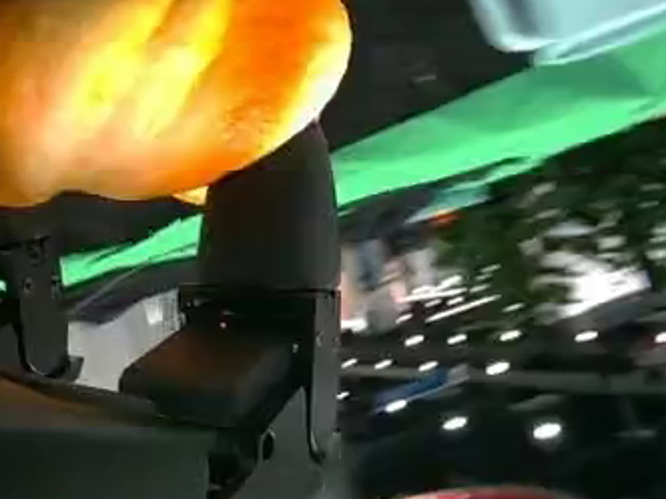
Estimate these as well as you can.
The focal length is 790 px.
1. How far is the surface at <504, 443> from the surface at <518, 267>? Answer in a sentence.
The actual distance between the surface at <504, 443> and the surface at <518, 267> is close to 1.47 m.
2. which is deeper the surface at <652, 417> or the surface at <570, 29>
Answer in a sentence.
Between the surface at <570, 29> and the surface at <652, 417>, the one that lies farther from the camera is the surface at <652, 417>.
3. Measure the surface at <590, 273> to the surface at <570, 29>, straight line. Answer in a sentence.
Taking depth into account, the surface at <590, 273> and the surface at <570, 29> are 4.21 m apart.
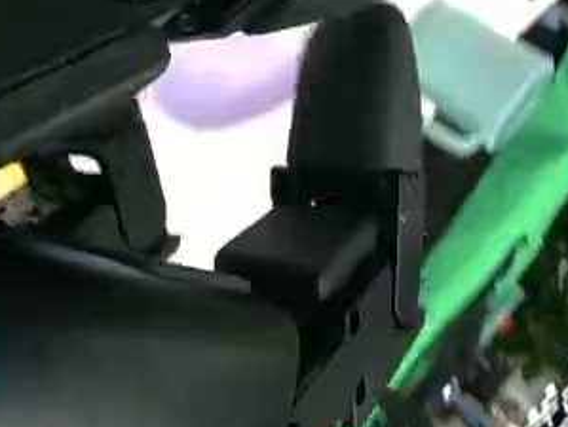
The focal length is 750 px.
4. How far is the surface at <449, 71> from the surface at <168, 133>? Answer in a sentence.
The actual distance between the surface at <449, 71> and the surface at <168, 133> is close to 0.24 m.
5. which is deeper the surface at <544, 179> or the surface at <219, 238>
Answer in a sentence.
Between the surface at <219, 238> and the surface at <544, 179>, the one that lies farther from the camera is the surface at <544, 179>.
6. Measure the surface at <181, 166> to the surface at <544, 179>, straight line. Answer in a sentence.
Taking depth into account, the surface at <181, 166> and the surface at <544, 179> are 0.79 m apart.
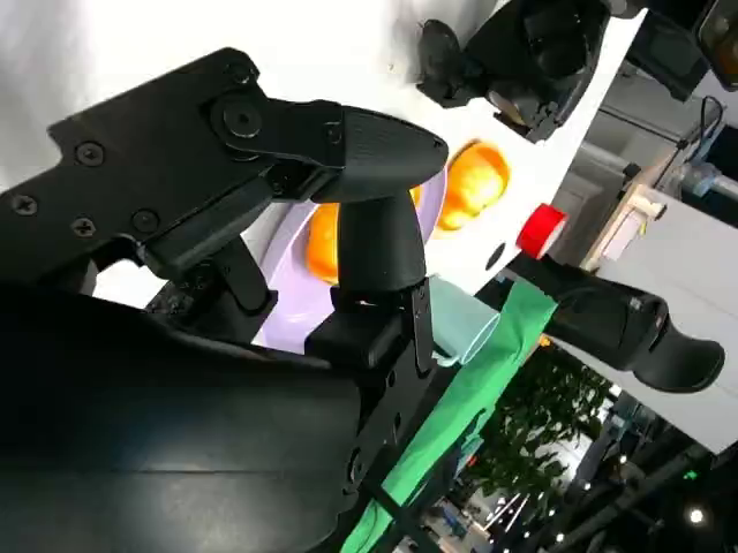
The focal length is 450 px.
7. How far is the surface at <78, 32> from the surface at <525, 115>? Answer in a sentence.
The actual distance between the surface at <78, 32> and the surface at <525, 115> is close to 0.22 m.
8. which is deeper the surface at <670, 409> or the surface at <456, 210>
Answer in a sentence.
Between the surface at <456, 210> and the surface at <670, 409>, the one that lies farther from the camera is the surface at <670, 409>.
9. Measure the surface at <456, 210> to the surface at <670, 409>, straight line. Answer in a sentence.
Taking depth into account, the surface at <456, 210> and the surface at <670, 409> are 2.88 m apart.
